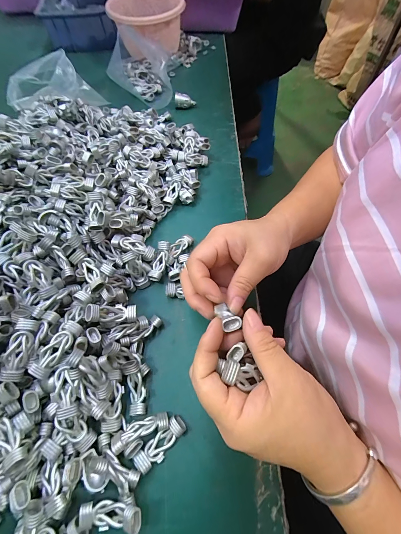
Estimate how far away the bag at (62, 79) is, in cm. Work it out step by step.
Edges: (7, 105), (106, 100)
True span ≈ 16.2 cm
Span in pixels = √((106 − 7)² + (105 − 100)²) = 99 px
Focal length ≈ 260 px
Depth = focal length × true span ÷ span in pixels = 260 × 16.2 ÷ 99 = 42.5 cm
